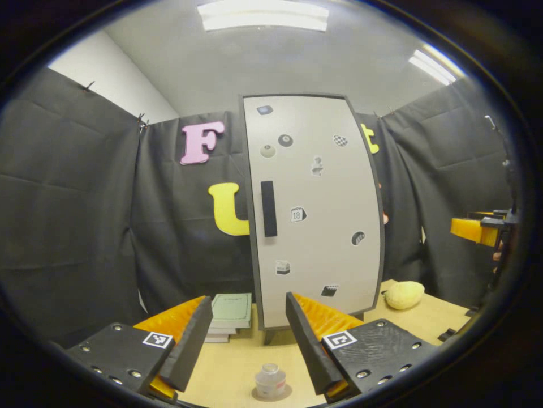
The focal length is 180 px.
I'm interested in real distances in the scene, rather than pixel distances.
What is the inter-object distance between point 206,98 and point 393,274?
3238 mm

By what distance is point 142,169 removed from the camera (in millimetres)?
999

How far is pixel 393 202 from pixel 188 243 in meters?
1.330

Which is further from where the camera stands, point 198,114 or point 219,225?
point 198,114

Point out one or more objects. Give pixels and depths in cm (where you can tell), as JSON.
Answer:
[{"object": "coaster", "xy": [284, 395]}, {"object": "lone cabinet", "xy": [318, 209], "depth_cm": 50.6}, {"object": "yellow sponge", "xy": [403, 295]}]

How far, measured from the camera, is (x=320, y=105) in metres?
0.571

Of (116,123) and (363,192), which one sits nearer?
(363,192)

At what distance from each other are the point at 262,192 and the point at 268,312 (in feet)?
1.331

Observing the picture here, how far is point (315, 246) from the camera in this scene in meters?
0.491

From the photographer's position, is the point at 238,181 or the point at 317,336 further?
the point at 238,181

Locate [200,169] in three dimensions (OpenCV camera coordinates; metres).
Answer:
(-0.447, -0.255, 1.067)

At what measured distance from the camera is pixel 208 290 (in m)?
0.928

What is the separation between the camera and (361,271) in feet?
1.572

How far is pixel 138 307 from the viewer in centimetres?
71.6

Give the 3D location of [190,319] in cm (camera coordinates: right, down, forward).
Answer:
(-5.4, 9.3, 9.3)

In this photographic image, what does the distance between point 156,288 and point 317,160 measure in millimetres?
1207

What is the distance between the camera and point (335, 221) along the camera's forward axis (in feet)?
1.648

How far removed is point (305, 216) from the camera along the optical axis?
19.77 inches
